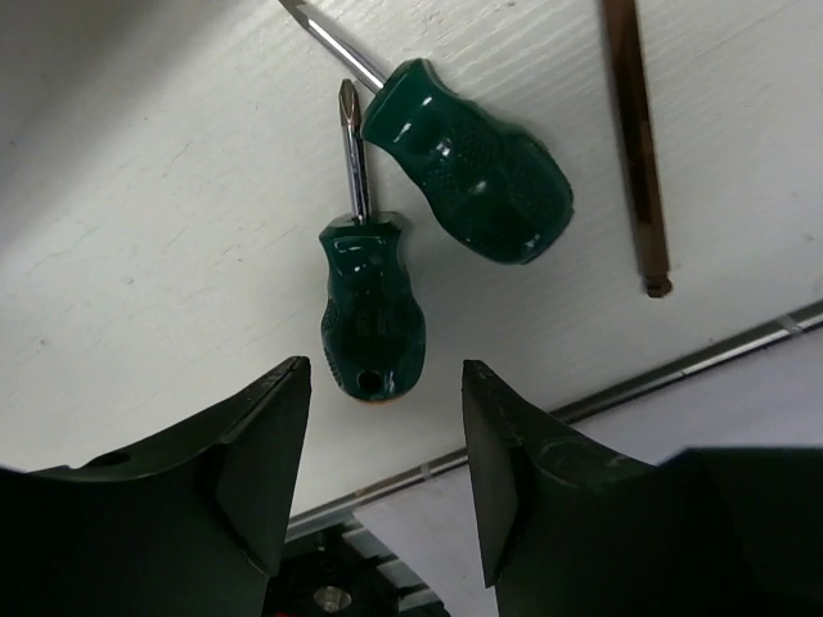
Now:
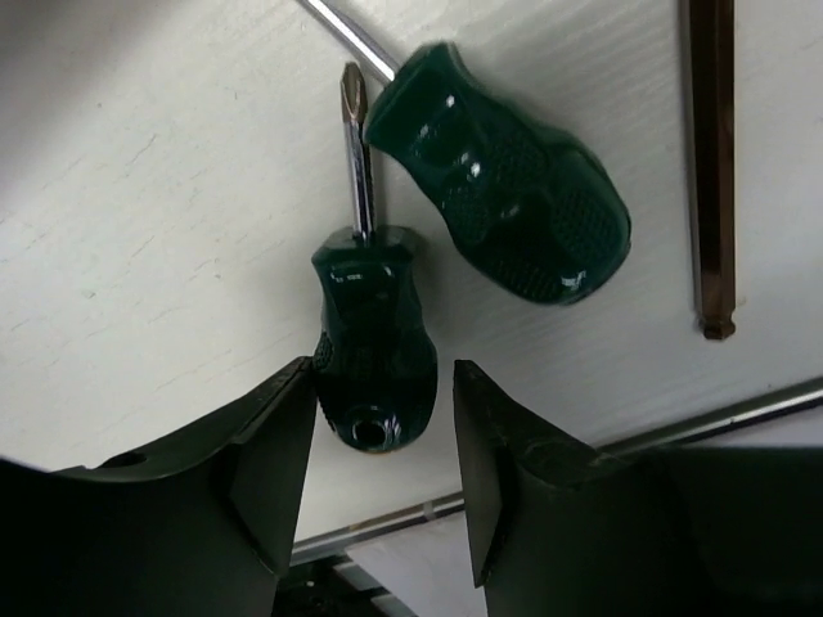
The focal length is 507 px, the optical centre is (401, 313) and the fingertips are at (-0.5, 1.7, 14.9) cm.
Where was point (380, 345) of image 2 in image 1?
[377, 305]
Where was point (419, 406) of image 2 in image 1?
[411, 362]
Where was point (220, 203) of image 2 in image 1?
[242, 197]
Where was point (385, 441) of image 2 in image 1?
[383, 391]
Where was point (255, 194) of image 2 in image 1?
[271, 188]
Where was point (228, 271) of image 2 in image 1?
[248, 255]
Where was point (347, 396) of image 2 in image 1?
[350, 348]
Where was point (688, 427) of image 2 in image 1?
[647, 380]
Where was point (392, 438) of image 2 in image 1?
[389, 392]
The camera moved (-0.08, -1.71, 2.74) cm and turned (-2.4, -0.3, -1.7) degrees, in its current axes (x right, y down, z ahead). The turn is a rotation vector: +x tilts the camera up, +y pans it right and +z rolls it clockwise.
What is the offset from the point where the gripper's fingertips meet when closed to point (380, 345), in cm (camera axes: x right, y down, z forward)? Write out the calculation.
Match in image 1: (377, 305)
Lens distortion: small
Without the rotation = (377, 305) rotated by (2.4, 0.3, 1.7) degrees = (380, 283)
Disparity in y = 283 - 345 = -62 px
Pixels from centre = 283 - 313 = -30 px
Depth = (focal length * move down - pixels from centre * move ahead) / disparity = (507 * (-1.71) - (-30) * 2.74) / (-62) = (-866.97 - (-82.2)) / (-62) = -784.77 / (-62) = 12.7 cm
Right of the camera = (x - centre x) * depth / focal length = (380 - 401) * 12.7 / 507 = -0.5 cm
Down from the camera = (y - centre y) * depth / focal length = (345 - 313) * 12.7 / 507 = 0.8 cm
Offset = (right, down, depth) - fingertips = (-0.5, 0.8, 12.7) - (-0.5, 1.7, 14.9) = (0.0, -0.9, -2.2) cm
Between the fingers? no
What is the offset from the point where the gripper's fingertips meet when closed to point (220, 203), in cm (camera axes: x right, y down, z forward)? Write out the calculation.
Match in image 1: (242, 197)
Lens distortion: small
Without the rotation = (242, 197) rotated by (2.4, 0.3, 1.7) degrees = (247, 170)
Disparity in y = 170 - 203 = -33 px
Pixels from centre = 170 - 313 = -143 px
Depth = (focal length * move down - pixels from centre * move ahead) / disparity = (507 * (-1.71) - (-143) * 2.74) / (-33) = (-866.97 - (-391.82)) / (-33) = -475.15 / (-33) = 14.4 cm
Right of the camera = (x - centre x) * depth / focal length = (220 - 401) * 14.4 / 507 = -5.1 cm
Down from the camera = (y - centre y) * depth / focal length = (203 - 313) * 14.4 / 507 = -3.1 cm
Offset = (right, down, depth) - fingertips = (-5.1, -3.1, 14.4) - (-0.5, 1.7, 14.9) = (-4.6, -4.8, -0.5) cm
Between the fingers? no
